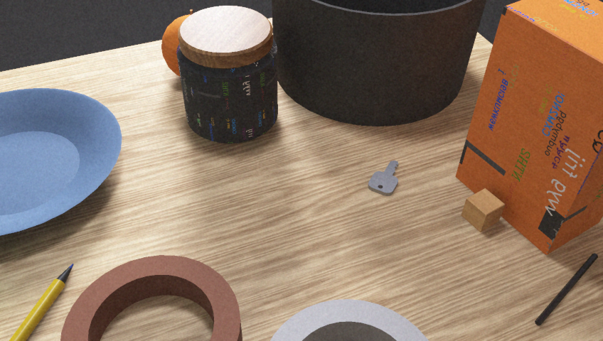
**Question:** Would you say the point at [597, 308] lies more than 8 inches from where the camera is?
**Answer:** yes

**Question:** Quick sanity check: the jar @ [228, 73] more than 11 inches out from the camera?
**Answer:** yes

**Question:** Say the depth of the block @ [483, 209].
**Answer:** 17.2 inches

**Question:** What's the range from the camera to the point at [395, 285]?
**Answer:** 16.2 inches

